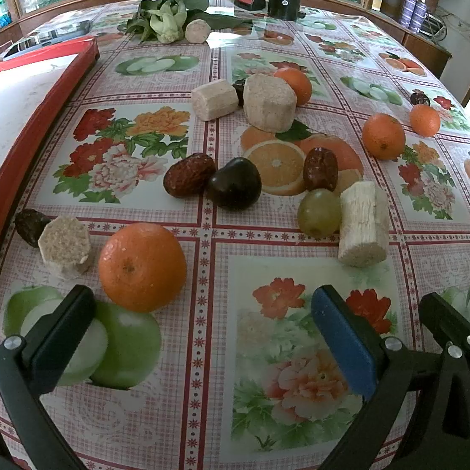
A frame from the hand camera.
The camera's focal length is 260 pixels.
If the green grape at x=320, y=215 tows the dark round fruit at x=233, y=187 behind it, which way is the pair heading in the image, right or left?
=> right
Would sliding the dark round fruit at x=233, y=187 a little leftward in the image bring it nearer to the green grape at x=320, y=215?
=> no
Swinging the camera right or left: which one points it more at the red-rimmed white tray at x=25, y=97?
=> left
